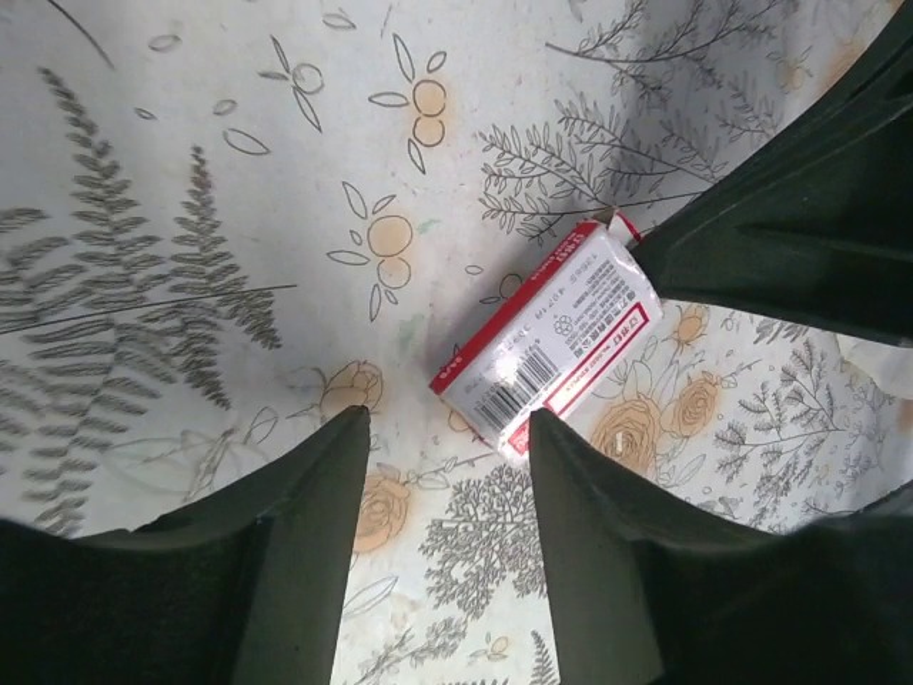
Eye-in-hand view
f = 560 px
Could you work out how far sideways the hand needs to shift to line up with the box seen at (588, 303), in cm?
right 4.1 cm
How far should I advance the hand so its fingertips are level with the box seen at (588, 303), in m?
0.031 m
